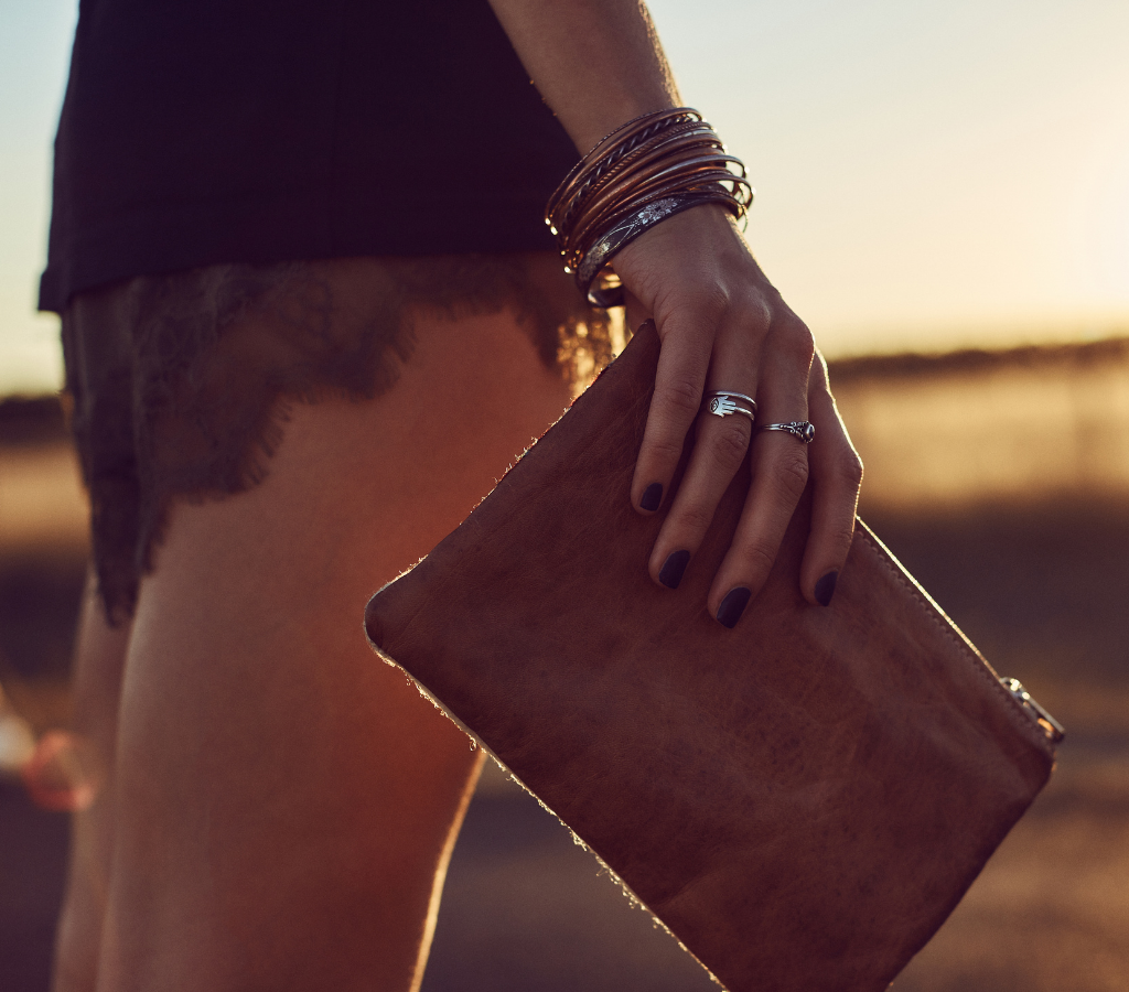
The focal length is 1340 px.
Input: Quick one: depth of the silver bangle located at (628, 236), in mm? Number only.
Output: 449
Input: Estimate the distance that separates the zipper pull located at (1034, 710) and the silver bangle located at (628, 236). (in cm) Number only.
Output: 25.6
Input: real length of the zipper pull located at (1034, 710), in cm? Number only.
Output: 3.3
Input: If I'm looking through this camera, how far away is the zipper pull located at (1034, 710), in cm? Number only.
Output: 53.7
